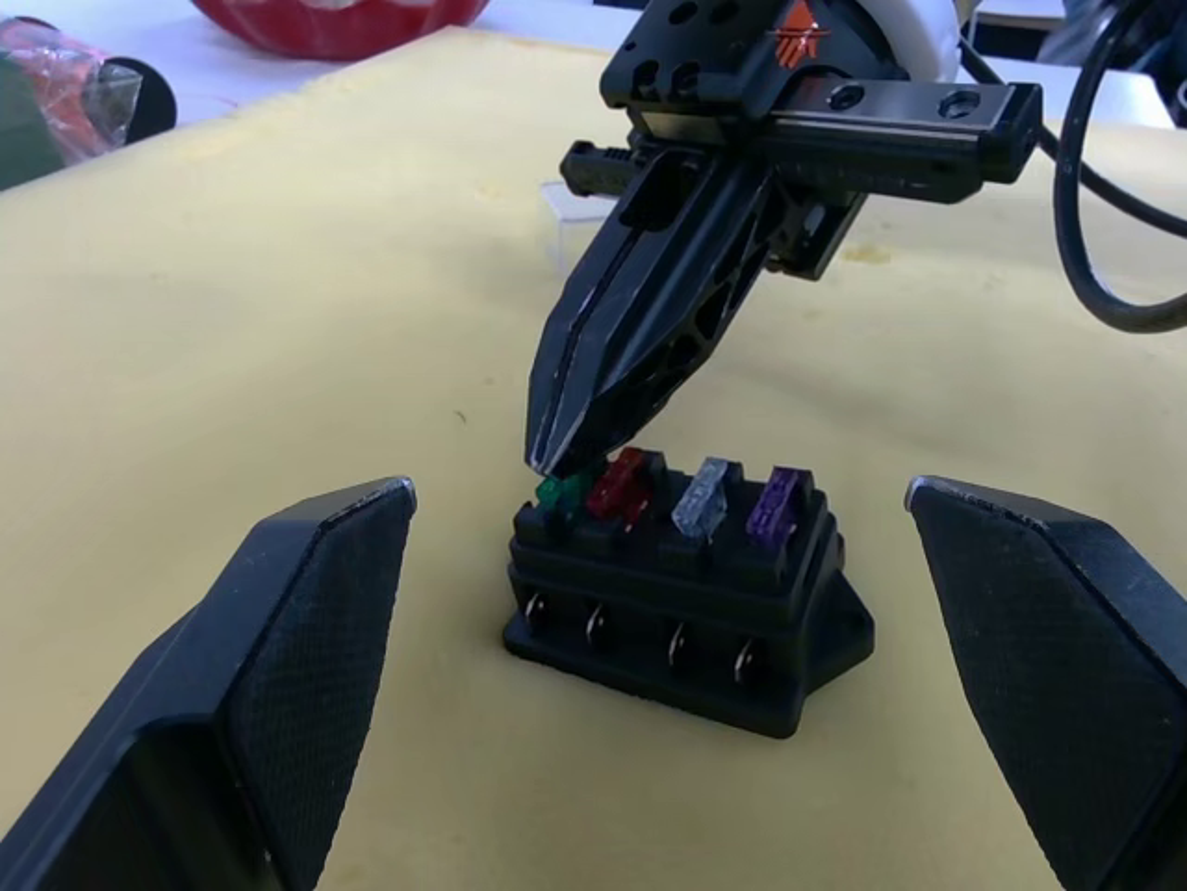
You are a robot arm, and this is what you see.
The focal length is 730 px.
Can you estimate how wide the red fuse at [620, 496] actually is? In cm, please.
Answer:
1.1 cm
